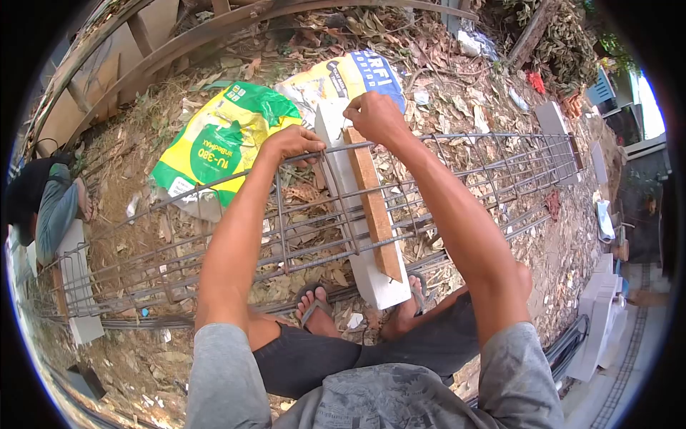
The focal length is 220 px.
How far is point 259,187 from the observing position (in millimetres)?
330

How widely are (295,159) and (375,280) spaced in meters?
0.34

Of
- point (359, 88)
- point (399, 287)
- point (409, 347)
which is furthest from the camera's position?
point (359, 88)

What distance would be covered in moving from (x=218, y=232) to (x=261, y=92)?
0.58m

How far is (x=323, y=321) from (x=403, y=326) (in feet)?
0.81

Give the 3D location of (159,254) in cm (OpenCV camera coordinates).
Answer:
(-64.1, 9.7, 57.5)

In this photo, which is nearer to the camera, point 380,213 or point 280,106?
point 380,213

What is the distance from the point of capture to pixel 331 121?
1.789 ft

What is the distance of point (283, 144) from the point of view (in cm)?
36.5

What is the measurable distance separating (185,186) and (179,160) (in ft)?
0.38

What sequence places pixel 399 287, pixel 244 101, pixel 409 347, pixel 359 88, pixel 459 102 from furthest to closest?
pixel 459 102, pixel 359 88, pixel 244 101, pixel 399 287, pixel 409 347

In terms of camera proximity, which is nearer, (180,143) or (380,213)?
(380,213)

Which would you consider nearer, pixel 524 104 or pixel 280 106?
pixel 280 106

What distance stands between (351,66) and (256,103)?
1.236 ft

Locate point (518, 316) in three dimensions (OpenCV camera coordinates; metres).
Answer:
(0.218, 0.110, 0.186)

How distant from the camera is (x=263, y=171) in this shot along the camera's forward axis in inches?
13.31

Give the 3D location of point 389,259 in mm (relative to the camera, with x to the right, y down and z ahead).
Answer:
(106, 70, 465)

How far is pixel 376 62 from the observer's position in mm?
678

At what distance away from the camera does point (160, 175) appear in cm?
52.1

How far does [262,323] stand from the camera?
1.114 ft

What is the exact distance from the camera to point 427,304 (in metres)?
0.73

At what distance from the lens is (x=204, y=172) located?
595 millimetres

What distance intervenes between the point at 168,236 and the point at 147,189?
20.5 centimetres
